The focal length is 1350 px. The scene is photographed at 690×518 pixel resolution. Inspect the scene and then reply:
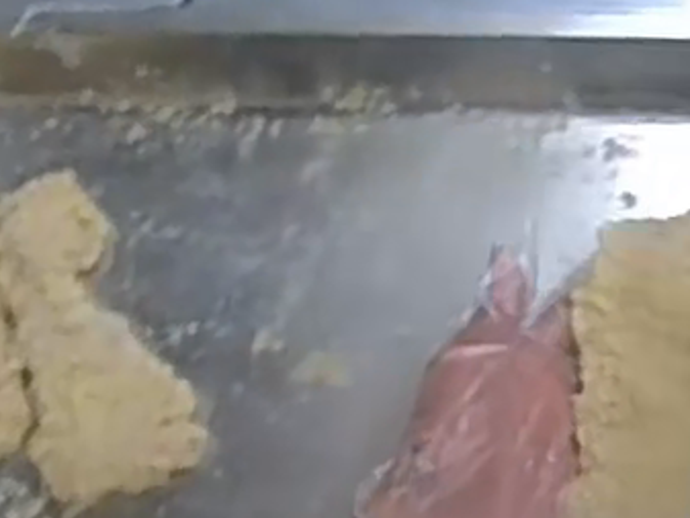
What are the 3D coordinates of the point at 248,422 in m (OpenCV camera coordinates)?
(-0.046, 0.079, 0.658)

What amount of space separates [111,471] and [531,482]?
19.9 cm

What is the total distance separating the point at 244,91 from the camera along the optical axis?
0.688 metres

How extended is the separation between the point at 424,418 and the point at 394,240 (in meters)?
0.144

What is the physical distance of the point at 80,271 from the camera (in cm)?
66.6

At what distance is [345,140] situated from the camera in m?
0.677

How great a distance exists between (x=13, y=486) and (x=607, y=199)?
0.318m

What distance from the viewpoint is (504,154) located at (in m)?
0.660

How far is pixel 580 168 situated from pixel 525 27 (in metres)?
0.075

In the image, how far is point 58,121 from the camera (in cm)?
69.0

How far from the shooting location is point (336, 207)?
26.52 inches

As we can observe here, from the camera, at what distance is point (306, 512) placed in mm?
650

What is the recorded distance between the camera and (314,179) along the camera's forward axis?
0.678 metres

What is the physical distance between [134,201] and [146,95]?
2.11 inches

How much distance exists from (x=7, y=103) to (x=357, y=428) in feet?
0.784

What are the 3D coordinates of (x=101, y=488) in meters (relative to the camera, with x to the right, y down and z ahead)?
(-0.112, 0.106, 0.640)

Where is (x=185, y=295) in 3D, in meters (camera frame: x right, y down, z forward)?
(-0.077, 0.018, 0.676)

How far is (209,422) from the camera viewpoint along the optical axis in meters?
0.659
